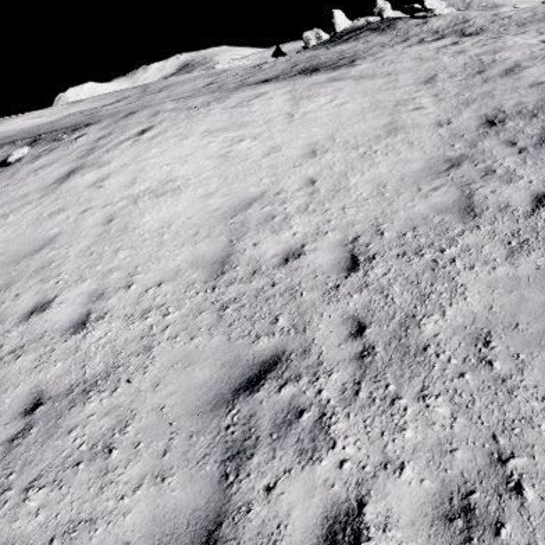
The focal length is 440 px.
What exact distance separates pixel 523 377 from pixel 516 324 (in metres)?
0.76

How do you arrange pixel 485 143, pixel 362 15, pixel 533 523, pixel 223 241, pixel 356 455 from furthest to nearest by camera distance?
1. pixel 362 15
2. pixel 485 143
3. pixel 223 241
4. pixel 356 455
5. pixel 533 523

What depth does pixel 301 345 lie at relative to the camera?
5.49 m

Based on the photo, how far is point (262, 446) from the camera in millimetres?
4528

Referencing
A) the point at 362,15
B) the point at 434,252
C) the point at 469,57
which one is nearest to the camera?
the point at 434,252

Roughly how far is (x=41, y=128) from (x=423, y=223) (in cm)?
2232

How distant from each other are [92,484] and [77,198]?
7188 millimetres

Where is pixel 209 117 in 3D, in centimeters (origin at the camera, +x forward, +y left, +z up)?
(1265, 178, 447)

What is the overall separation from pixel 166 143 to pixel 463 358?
9343 mm

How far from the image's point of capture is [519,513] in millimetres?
3456

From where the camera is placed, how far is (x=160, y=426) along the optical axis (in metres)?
5.05

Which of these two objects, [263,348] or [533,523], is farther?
[263,348]

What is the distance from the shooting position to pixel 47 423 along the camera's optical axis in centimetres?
551

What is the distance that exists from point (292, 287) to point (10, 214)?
7.46 m

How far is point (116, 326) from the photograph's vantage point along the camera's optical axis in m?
6.65

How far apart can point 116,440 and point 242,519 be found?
1.80 meters

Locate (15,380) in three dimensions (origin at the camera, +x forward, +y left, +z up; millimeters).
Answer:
(6293, 3415, -1420)

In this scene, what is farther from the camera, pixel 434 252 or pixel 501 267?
pixel 434 252

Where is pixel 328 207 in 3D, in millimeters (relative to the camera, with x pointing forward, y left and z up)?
(8012, -1046, 1199)

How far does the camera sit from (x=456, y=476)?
3816 mm

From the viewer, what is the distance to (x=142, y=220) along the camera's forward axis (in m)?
8.82

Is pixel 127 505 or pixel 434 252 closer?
pixel 127 505

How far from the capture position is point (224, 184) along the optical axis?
945cm
